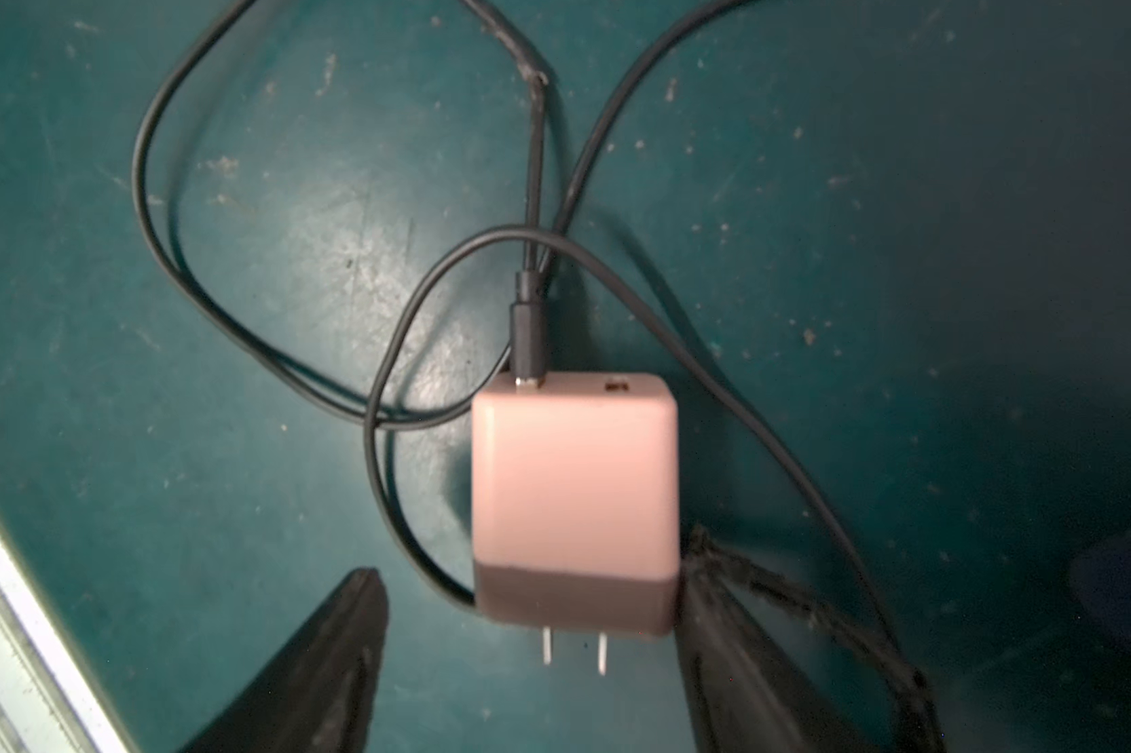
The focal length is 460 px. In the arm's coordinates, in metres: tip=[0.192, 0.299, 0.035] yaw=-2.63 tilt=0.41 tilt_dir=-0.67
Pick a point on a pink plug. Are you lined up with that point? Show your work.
Pink plug: pixel (571, 498)
Going straight down, the gripper lands at: (520, 599)
Gap right in the image ≈ 0.010 m
Gap up in the image ≈ 0.024 m
Image right, in the arm's axes = (cos(yaw), sin(yaw)) = (cos(-2.63), sin(-2.63)) = (-0.872, -0.490)
Image up, in the arm's axes = (-sin(yaw), cos(yaw)) = (0.490, -0.872)
Move = gap right × image right + gap up × image up = 0.010 × (-0.872, -0.490) + 0.024 × (0.490, -0.872) = (0.003, -0.026) m
Target = tip + move = (0.192, 0.299) + (0.003, -0.026) = (0.195, 0.273) m
Length of the move = √(0.003² + (-0.026)²) = 0.026 m
Lined up (within 0.02 m)? 0.026 ≥ 0.02, so no
